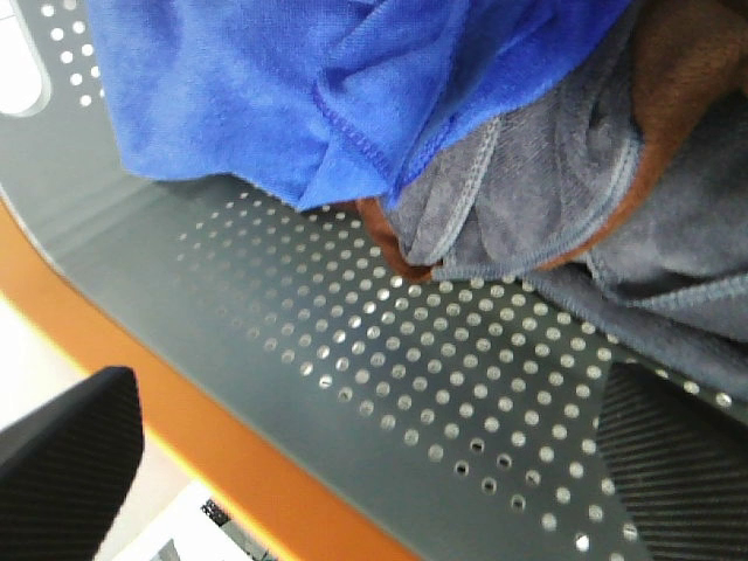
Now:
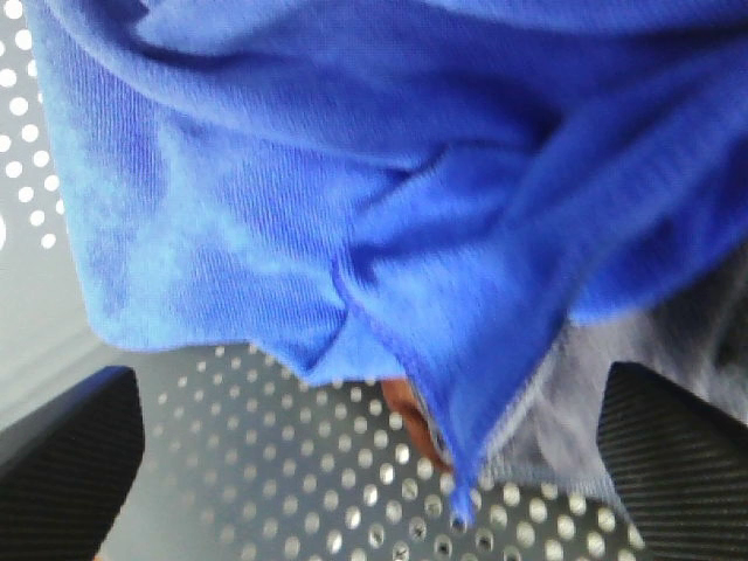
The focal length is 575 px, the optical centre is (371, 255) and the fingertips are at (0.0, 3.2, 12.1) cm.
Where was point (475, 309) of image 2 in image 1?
[417, 98]
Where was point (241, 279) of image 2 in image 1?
[243, 113]
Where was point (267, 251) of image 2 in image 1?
[262, 85]
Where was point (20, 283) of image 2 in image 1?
[64, 135]
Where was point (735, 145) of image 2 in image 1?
out of view
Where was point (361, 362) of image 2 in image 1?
[341, 184]
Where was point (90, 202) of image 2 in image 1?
[120, 57]
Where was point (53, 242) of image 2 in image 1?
[89, 102]
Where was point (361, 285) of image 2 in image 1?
[334, 95]
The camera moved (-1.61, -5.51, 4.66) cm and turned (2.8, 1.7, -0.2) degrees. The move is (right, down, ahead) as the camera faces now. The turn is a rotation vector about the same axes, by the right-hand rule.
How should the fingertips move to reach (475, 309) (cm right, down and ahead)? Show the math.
Same point in image 1: (417, 98)
Lens distortion: small
With the camera's turn undone = (417, 98) rotated by (-2.8, -1.7, 0.2) degrees = (400, 128)
Parallax in y = 128 - 309 = -181 px
Pixels from centre = 128 - 255 = -127 px
Depth = (focal length * move down - pixels from centre * move ahead) / parallax = (575 * (-5.51) - (-127) * 4.66) / (-181) = (-3168.25 - (-591.82)) / (-181) = -2576.43 / (-181) = 14.2 cm
Right of the camera = (x - centre x) * depth / focal length = (475 - 371) * 14.2 / 575 = 2.6 cm
Down from the camera = (y - centre y) * depth / focal length = (309 - 255) * 14.2 / 575 = 1.3 cm
Offset = (right, down, depth) - fingertips = (2.6, 1.3, 14.2) - (0.0, 3.2, 12.1) = (2.6, -1.9, 2.1) cm
Is that point where the fingertips would close? no
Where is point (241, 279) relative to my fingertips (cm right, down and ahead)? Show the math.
Same point in image 1: (243, 113)
Lens distortion: small
With the camera's turn undone = (243, 113) rotated by (-2.8, -1.7, 0.2) degrees = (227, 141)
Parallax in y = 141 - 279 = -138 px
Pixels from centre = 141 - 255 = -114 px
Depth = (focal length * move down - pixels from centre * move ahead) / parallax = (575 * (-5.51) - (-114) * 4.66) / (-138) = (-3168.25 - (-531.24)) / (-138) = -2637.01 / (-138) = 19.1 cm
Right of the camera = (x - centre x) * depth / focal length = (241 - 371) * 19.1 / 575 = -4.3 cm
Down from the camera = (y - centre y) * depth / focal length = (279 - 255) * 19.1 / 575 = 0.8 cm
Offset = (right, down, depth) - fingertips = (-4.3, 0.8, 19.1) - (0.0, 3.2, 12.1) = (-4.3, -2.4, 7.0) cm
Is that point where the fingertips would close? no
